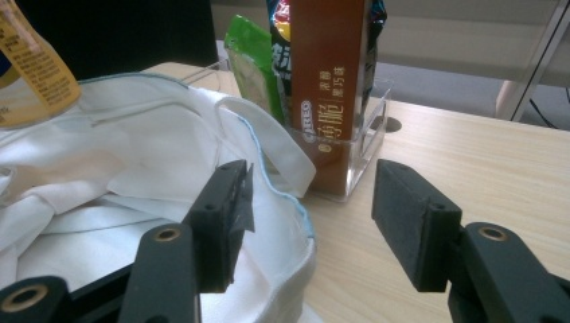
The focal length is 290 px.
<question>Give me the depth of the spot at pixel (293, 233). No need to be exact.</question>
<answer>13 cm</answer>
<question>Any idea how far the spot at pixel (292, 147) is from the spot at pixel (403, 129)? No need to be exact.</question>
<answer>26 cm</answer>
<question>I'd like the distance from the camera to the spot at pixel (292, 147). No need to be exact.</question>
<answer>21 cm</answer>
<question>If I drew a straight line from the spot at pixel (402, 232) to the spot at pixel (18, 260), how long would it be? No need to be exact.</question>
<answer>32 cm</answer>
